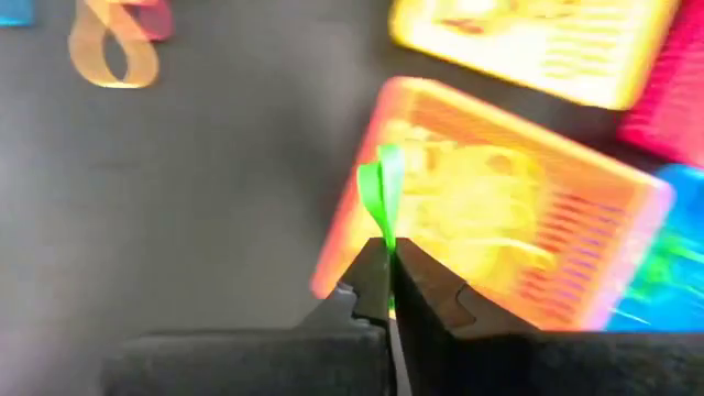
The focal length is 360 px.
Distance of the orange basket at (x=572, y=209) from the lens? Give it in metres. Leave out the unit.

0.222

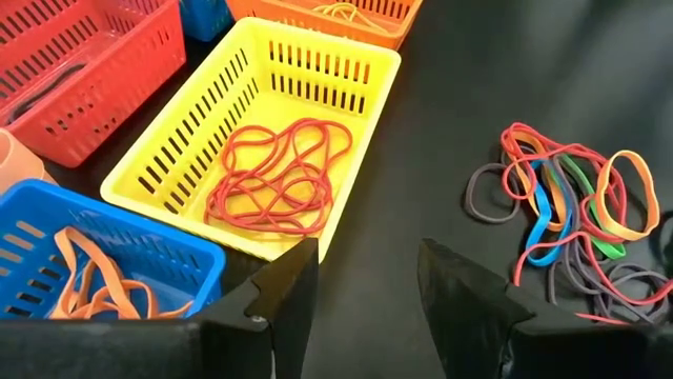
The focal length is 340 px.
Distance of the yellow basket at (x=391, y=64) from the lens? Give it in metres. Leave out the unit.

0.214

